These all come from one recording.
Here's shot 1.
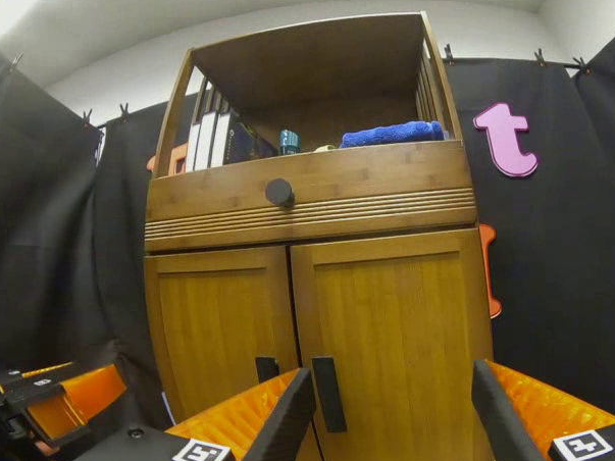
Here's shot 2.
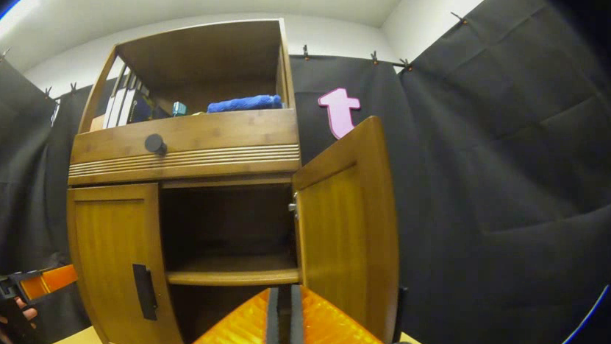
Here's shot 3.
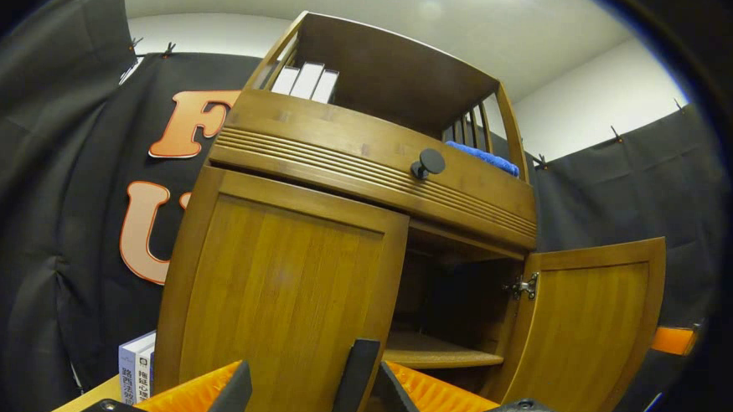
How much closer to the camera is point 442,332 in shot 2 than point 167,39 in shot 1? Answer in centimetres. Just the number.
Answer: 132.7
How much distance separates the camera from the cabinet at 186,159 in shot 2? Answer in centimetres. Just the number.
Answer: 43.0
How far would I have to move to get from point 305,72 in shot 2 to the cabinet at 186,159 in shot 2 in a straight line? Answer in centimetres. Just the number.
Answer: 91.0
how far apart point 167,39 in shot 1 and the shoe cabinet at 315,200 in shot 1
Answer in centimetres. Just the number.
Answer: 263.9
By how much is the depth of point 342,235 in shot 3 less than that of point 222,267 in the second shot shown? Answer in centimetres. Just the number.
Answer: 22.1
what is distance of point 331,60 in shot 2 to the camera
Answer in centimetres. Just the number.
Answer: 118.1
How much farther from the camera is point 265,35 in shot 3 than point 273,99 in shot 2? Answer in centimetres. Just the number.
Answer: 99.5
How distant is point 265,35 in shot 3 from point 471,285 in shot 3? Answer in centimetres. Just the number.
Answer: 214.7
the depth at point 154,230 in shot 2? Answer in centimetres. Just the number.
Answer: 38.6
